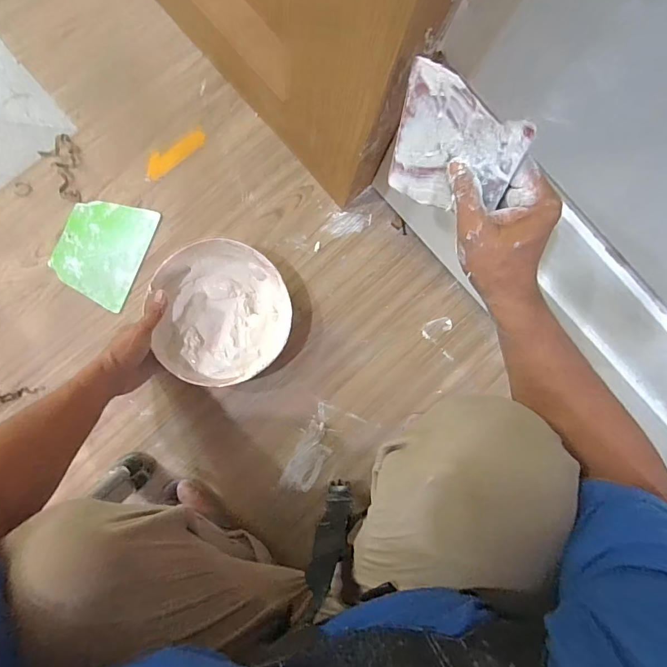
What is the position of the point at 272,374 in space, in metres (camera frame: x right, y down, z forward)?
(-0.097, 0.064, 0.666)

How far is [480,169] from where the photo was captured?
32.9cm

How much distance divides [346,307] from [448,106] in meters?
0.394

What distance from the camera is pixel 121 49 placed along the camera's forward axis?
65.4 centimetres

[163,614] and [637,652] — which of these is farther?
[163,614]

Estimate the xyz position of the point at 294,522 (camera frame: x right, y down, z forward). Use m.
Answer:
(-0.060, 0.287, 0.649)

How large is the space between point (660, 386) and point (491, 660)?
1.458ft

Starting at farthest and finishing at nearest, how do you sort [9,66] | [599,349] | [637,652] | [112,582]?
1. [9,66]
2. [599,349]
3. [112,582]
4. [637,652]

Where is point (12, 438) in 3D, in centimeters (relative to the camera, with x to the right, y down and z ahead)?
(-29.3, 9.5, 38.0)

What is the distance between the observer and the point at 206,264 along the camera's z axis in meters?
0.641

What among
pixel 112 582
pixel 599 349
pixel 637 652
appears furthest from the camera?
pixel 599 349

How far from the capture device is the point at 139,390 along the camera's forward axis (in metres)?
0.637

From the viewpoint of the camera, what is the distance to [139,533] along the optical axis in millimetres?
322

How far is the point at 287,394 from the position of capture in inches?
26.29

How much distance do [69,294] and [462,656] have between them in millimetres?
669

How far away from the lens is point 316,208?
0.676m

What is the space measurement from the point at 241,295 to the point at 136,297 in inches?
6.56

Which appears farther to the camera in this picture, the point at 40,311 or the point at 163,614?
the point at 40,311

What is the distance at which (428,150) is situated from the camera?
13.71 inches

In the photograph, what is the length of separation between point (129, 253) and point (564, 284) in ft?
2.048

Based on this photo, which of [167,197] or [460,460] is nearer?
[460,460]

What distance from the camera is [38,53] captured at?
63.4cm

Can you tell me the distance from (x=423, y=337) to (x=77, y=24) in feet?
2.508
